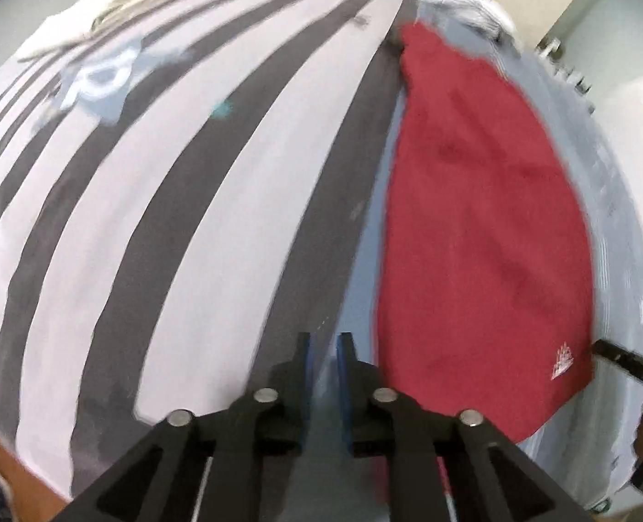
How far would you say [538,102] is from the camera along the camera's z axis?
45.1 centimetres

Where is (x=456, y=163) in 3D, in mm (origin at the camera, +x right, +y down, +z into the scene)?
(130, -95, 239)

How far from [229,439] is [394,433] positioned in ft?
0.142

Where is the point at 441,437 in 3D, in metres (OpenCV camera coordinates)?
(0.034, 0.051, 0.064)

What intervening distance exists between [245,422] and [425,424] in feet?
0.162

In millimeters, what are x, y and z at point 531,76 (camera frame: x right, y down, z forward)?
(630, -562, 526)

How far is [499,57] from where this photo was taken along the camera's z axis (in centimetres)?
48.9

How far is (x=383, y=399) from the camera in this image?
7.6cm

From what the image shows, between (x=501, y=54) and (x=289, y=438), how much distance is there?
94.0 centimetres

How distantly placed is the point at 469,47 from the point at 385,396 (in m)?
0.731

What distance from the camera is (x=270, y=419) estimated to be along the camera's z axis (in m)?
0.070

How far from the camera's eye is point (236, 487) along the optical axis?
0.045m

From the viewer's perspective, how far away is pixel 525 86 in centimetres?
46.5

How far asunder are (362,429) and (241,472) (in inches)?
1.37

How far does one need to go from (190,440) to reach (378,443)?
0.051 metres

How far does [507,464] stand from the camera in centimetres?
4.7

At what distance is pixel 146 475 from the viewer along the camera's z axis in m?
0.045

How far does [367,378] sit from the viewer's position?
0.093 meters
